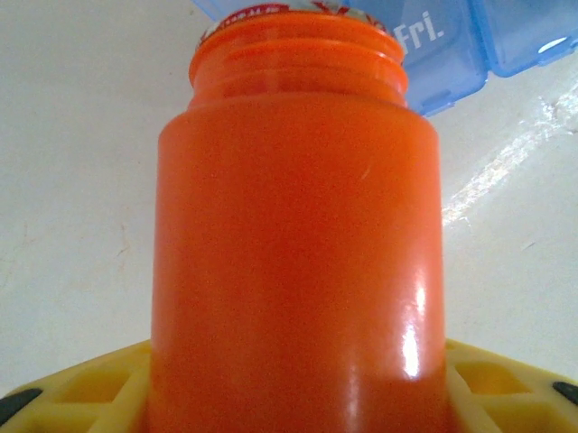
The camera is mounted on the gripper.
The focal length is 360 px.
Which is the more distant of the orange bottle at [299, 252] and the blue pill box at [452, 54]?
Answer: The blue pill box
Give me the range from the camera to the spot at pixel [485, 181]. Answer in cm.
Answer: 12.7 centimeters
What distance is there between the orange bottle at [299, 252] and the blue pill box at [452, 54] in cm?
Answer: 7.1 centimeters
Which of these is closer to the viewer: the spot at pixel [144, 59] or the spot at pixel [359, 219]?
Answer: The spot at pixel [359, 219]
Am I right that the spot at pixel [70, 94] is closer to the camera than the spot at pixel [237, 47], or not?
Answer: No
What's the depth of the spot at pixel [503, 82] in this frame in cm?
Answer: 11.1 centimeters
